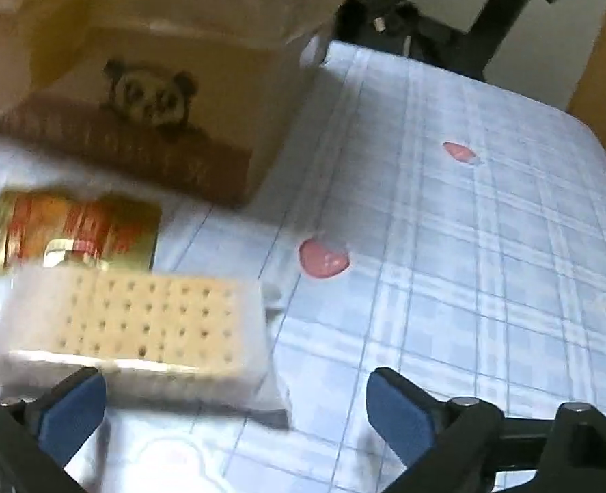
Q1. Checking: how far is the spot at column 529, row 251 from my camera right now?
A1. 0.273 meters

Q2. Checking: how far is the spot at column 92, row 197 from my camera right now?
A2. 0.231 meters

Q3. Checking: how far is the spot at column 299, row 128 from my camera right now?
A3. 0.315 meters

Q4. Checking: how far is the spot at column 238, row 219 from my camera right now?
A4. 0.243 meters

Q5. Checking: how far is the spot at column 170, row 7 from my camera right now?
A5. 0.178 meters

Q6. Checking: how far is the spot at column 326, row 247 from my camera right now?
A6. 0.240 meters

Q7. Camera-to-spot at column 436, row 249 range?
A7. 0.256 meters

